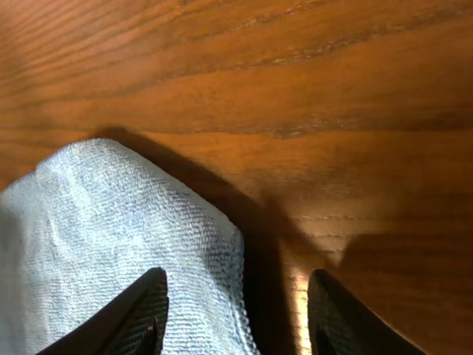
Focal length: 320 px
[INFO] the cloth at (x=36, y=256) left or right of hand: left
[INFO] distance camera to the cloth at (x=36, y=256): 199 mm
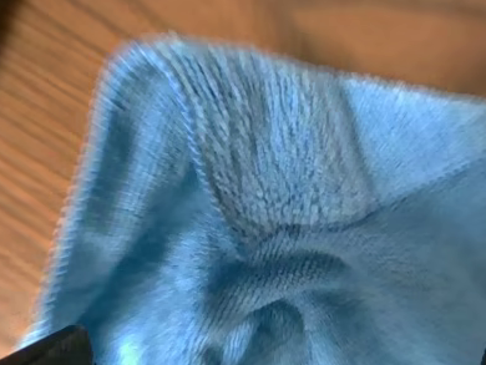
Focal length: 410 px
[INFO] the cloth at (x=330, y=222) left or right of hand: right
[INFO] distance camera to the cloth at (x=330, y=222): 161 mm
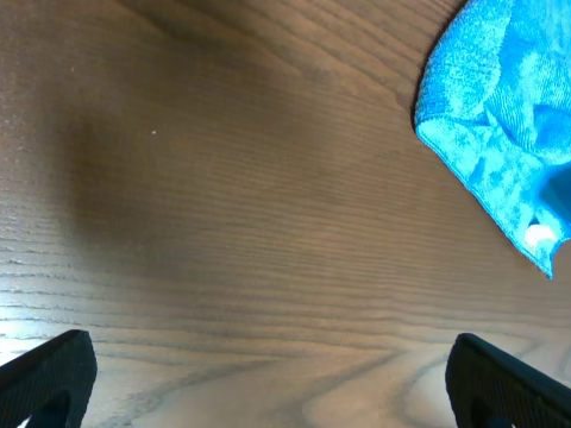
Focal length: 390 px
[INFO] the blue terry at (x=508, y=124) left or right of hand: right
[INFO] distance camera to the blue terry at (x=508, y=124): 334 mm
